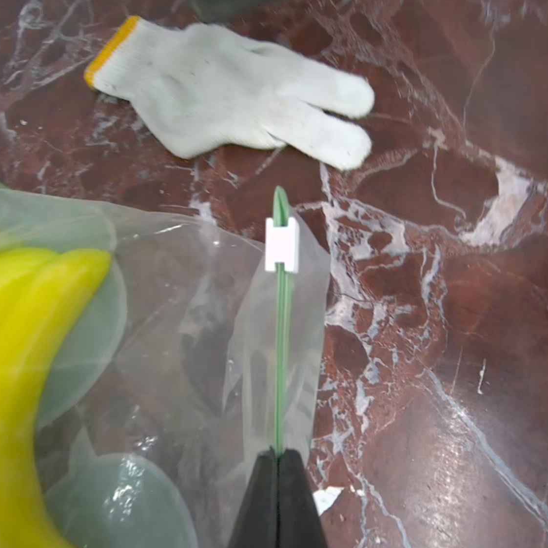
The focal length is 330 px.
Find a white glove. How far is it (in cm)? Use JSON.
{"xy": [214, 87], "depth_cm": 23.0}
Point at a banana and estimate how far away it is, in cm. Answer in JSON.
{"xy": [13, 538], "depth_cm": 14.2}
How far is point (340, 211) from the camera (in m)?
0.208
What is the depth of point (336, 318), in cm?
18.8
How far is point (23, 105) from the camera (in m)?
0.253
